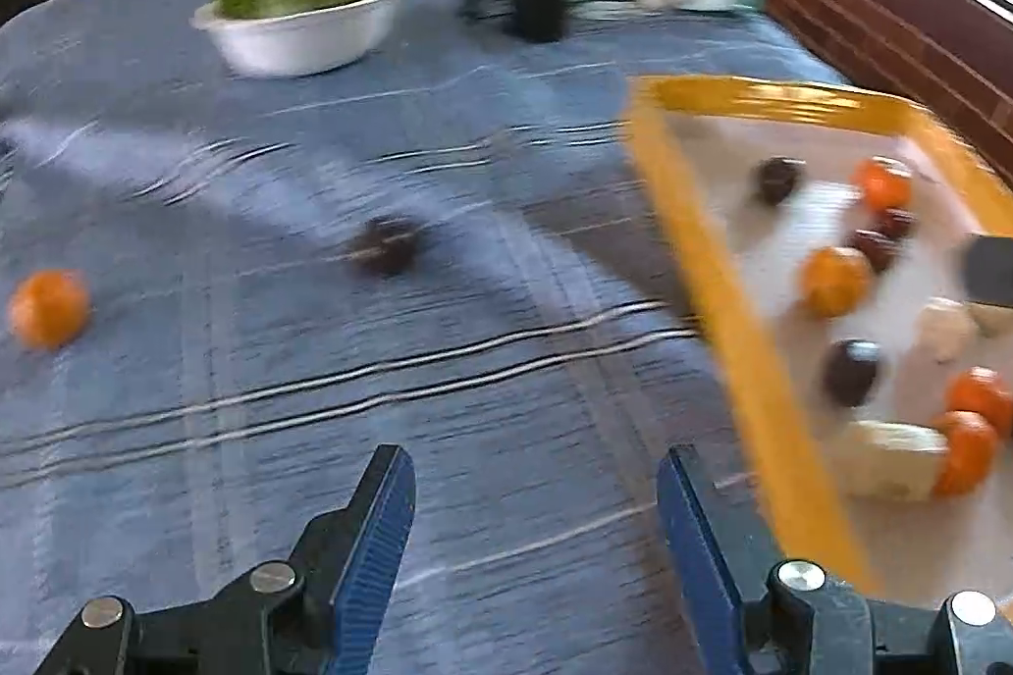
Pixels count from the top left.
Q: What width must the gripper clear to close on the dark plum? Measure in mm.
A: 37
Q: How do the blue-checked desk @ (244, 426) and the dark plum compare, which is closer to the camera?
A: blue-checked desk
